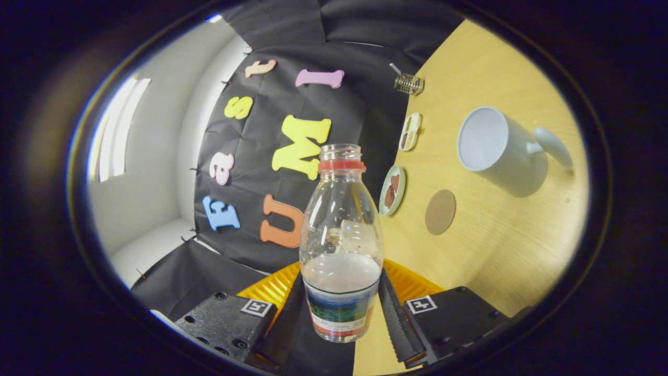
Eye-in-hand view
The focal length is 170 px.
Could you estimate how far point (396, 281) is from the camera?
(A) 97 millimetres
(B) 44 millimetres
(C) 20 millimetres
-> (A) 97 millimetres
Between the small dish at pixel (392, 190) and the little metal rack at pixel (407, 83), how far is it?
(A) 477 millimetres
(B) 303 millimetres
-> (A) 477 millimetres
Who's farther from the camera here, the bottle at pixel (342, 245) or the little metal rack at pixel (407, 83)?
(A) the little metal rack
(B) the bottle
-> (A) the little metal rack
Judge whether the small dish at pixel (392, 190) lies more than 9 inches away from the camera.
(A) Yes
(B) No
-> (A) Yes
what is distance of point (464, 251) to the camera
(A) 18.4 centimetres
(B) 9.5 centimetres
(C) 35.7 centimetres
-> (A) 18.4 centimetres
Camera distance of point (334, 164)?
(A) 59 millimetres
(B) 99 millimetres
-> (B) 99 millimetres
